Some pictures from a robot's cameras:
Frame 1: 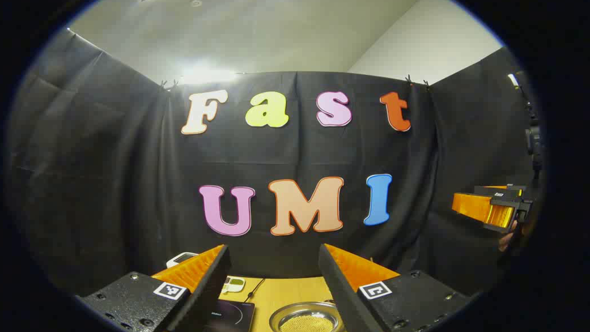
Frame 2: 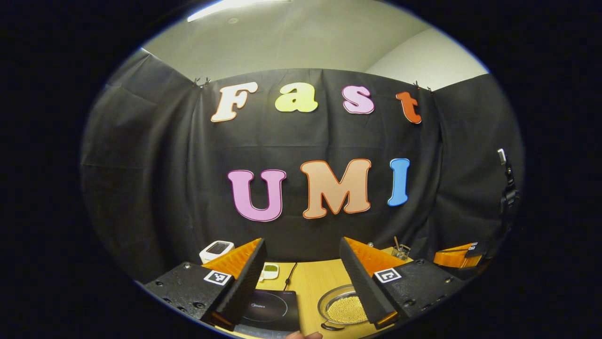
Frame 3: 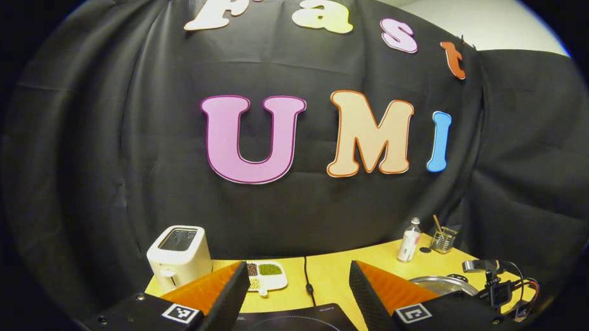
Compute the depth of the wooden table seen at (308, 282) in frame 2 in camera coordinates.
0.509 metres
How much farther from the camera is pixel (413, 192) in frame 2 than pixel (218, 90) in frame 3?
0.176 metres
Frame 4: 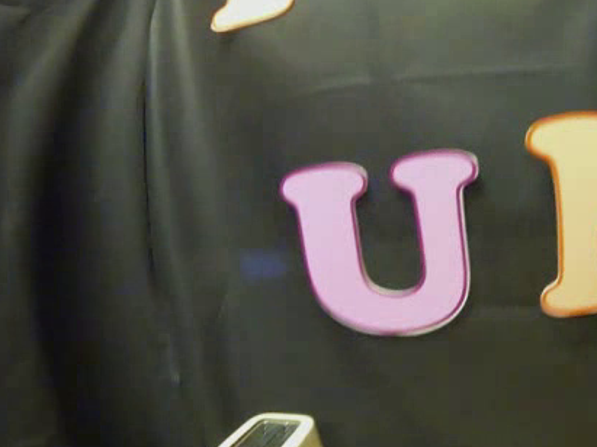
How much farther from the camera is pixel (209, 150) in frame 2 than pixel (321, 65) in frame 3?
0.138 metres
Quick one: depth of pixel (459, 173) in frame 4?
0.575 metres
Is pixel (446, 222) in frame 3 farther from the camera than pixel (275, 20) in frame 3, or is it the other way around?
Pixel (446, 222) in frame 3
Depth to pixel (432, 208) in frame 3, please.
0.747 metres
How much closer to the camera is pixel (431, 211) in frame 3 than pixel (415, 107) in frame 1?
0.147 metres
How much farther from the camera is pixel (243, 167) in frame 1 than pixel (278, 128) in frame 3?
0.248 metres
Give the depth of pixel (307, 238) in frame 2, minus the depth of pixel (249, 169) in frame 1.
-0.122 metres
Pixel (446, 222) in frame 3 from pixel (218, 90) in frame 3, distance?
1.223 metres
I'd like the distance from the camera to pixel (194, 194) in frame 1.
0.806 metres
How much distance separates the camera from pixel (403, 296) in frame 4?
0.640 metres
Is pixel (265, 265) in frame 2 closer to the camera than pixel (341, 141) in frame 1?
Yes
